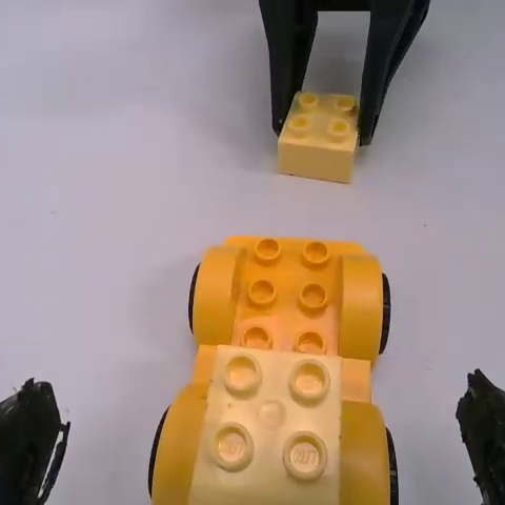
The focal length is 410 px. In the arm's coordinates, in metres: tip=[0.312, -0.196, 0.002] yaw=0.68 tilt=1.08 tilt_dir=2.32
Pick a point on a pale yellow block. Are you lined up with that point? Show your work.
Pale yellow block: pixel (271, 416)
Going straight down, the gripper lands at: (256, 407)
Offset right in the image ≈ 0.004 m
Offset up in the image ≈ -0.002 m
Image right, in the arm's axes = (cos(yaw), sin(yaw)) = (cos(0.68), sin(0.68)) = (0.778, 0.629)
Image up, in the arm's axes = (-sin(yaw), cos(yaw)) = (-0.629, 0.778)
Move = offset right × image right + offset up × image up = 0.004 × (0.778, 0.629) + (-0.002) × (-0.629, 0.778) = (0.004, 0.001) m
Target = tip + move = (0.312, -0.196) + (0.004, 0.001) = (0.316, -0.195) m
Distance to move = √(0.004² + 0.001²) = 0.004 m
Lined up (within 0.02 m)? 0.004 < 0.02, so yes
